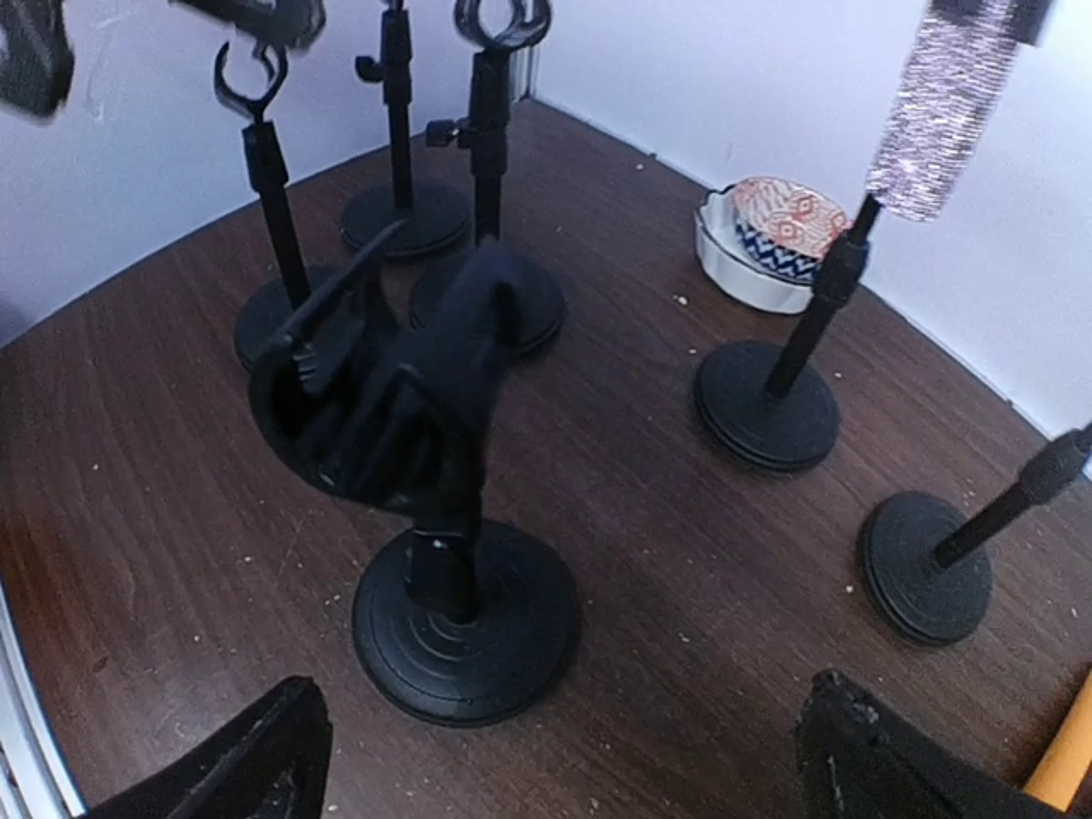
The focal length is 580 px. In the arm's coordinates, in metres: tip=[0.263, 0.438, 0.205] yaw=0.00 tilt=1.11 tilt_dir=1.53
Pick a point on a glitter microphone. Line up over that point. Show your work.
Glitter microphone: at (947, 103)
Where the gripper would land: (529, 774)
Error right in the picture: about 0.140 m
Error up in the picture: about 0.170 m
Picture right, in the arm's axes = (cos(yaw), sin(yaw)) = (cos(0.00), sin(0.00)) = (1.000, 0.000)
Picture up, in the arm's axes = (-sin(yaw), cos(yaw)) = (0.000, 1.000)
Move = error right * picture right + error up * picture up = 0.140 * (1.000, 0.000) + 0.170 * (0.000, 1.000) = (0.140, 0.170) m
Target = tip + move = (0.263, 0.438) + (0.140, 0.170) = (0.403, 0.608) m
Distance to move = sqrt(0.140^2 + 0.170^2) = 0.220 m
Lined up to begin with (within 0.02 m)? 0.220 >= 0.02, so no
